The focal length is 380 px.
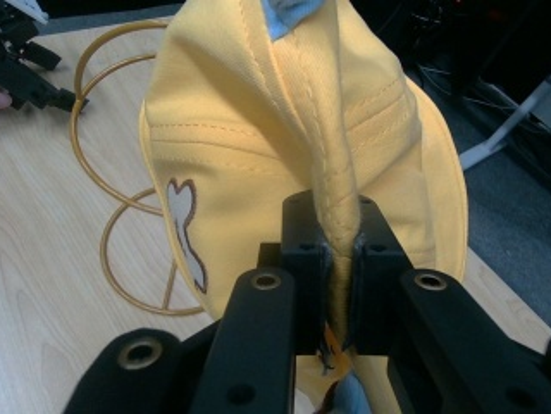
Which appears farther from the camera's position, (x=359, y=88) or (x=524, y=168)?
(x=524, y=168)

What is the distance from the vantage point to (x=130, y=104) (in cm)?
51.7

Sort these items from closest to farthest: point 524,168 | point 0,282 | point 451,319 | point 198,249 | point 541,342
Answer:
point 451,319 → point 198,249 → point 0,282 → point 541,342 → point 524,168

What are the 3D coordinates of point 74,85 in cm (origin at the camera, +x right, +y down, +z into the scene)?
(-25.7, -15.6, 48.7)

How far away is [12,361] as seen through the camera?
323 millimetres

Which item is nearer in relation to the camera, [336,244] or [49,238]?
[336,244]

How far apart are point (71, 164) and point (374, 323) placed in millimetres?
452

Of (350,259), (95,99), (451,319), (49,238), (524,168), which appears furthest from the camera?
(524,168)

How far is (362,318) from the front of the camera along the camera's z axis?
0.264 ft

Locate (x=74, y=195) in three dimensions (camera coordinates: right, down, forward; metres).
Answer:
(-0.223, -0.012, 0.423)

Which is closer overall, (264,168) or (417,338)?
(417,338)

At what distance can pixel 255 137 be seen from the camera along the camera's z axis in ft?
0.38

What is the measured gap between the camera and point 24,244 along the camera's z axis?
381 millimetres

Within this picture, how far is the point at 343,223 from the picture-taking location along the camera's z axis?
0.09 meters

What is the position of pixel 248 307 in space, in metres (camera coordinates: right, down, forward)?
(-0.005, 0.017, 0.065)

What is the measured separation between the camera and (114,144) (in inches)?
18.63

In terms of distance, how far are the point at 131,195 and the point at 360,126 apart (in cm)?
37.2

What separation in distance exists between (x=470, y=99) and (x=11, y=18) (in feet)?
6.15

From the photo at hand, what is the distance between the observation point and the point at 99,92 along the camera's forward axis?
516 millimetres

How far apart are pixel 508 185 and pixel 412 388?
1.75 metres

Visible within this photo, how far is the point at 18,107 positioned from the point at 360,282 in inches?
19.71

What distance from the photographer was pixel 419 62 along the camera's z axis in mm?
1862
